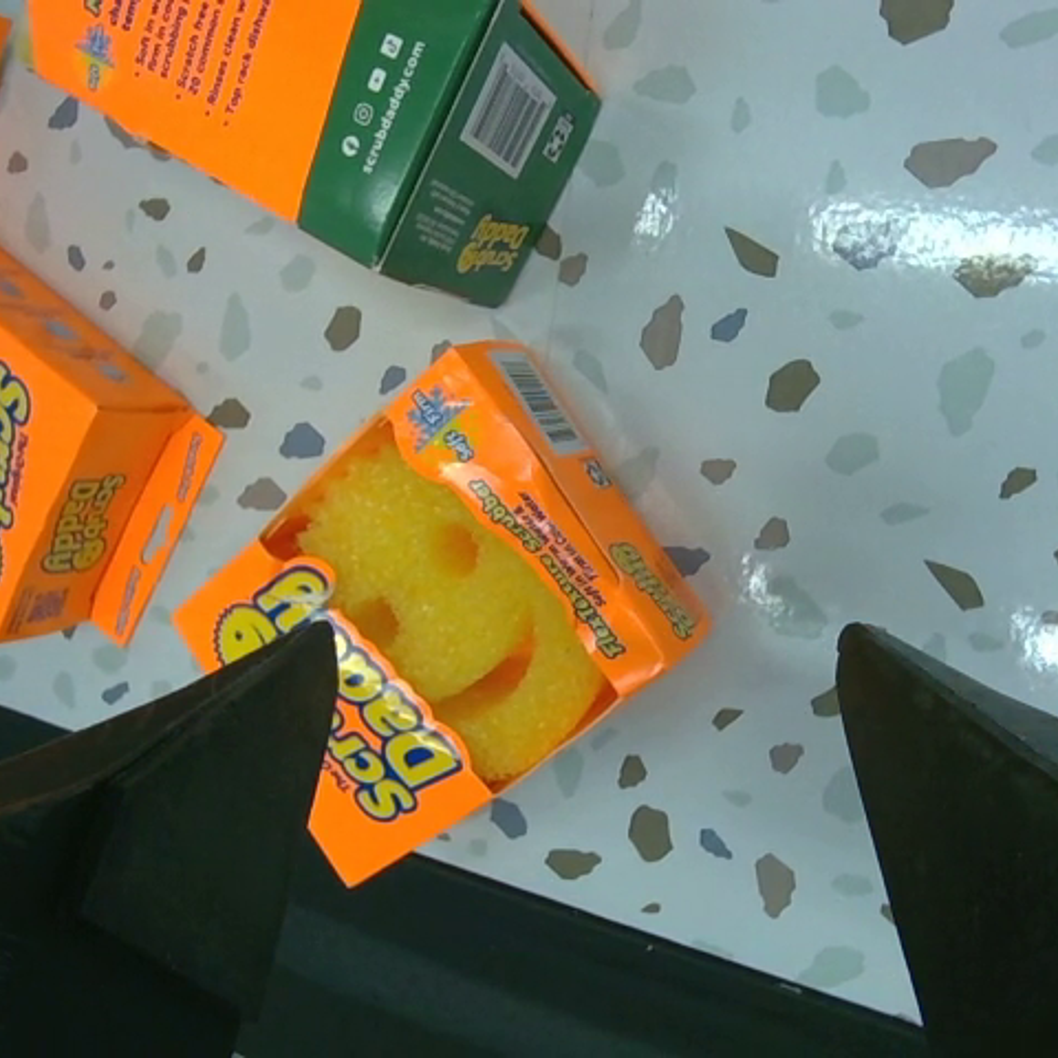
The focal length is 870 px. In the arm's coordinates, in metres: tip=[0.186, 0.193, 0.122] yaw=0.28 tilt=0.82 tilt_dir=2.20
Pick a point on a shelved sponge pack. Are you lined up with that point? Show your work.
Shelved sponge pack: pixel (499, 596)
Where the gripper would land if lowered straight down: (722, 562)
Offset right in the picture ≈ -0.053 m
Offset up in the picture ≈ -0.006 m
Picture right, in the arm's axes = (cos(yaw), sin(yaw)) = (cos(0.28), sin(0.28)) = (0.961, 0.276)
Picture up, in the arm's axes = (-sin(yaw), cos(yaw)) = (-0.276, 0.961)
Move = offset right · picture right + offset up · picture up = -0.053 · (0.961, 0.276) + (-0.006) · (-0.276, 0.961) = (-0.049, -0.020) m
Goal = tip + move = (0.186, 0.193) + (-0.049, -0.020) = (0.137, 0.173) m
Distance to move = √((-0.049)² + (-0.020)²) = 0.053 m
Lined up (within 0.02 m)? 0.053 ≥ 0.02, so no
